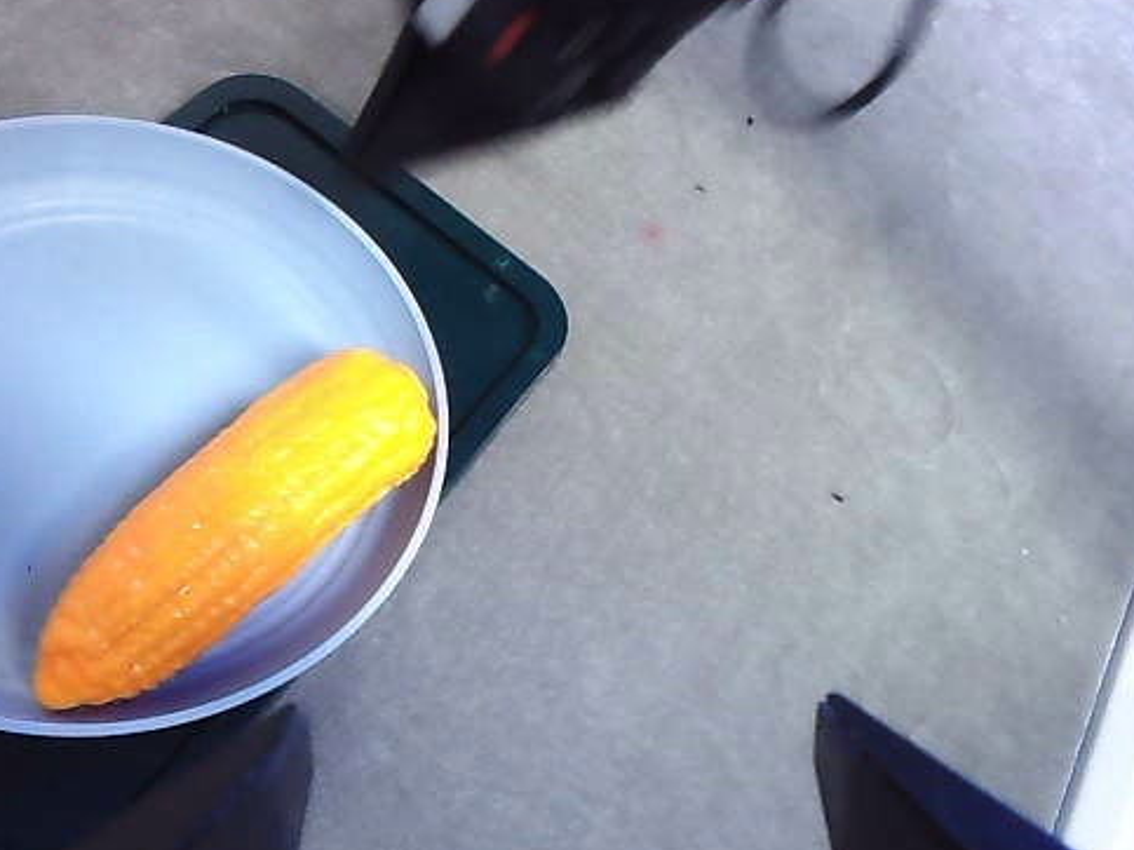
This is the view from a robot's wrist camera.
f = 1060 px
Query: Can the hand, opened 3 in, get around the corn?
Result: yep
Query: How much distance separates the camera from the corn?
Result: 12 in
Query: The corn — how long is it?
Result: 5 in
